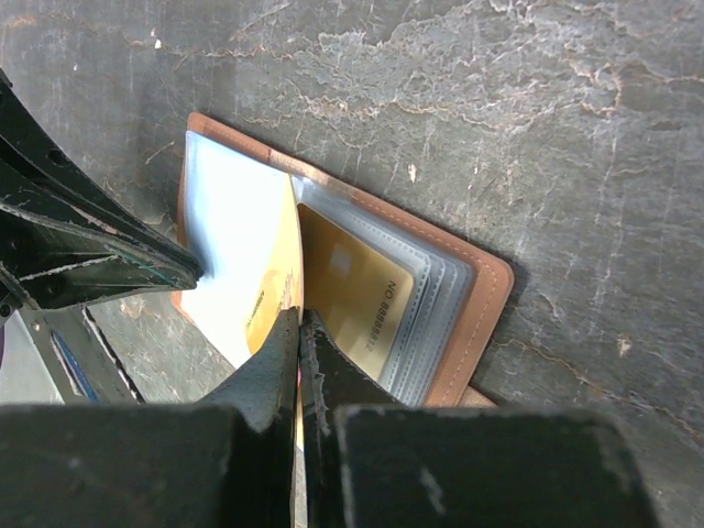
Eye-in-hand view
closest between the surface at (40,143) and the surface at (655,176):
surface at (655,176)
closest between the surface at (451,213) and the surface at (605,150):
surface at (605,150)
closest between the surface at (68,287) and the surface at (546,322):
surface at (546,322)
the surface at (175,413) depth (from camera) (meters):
0.033
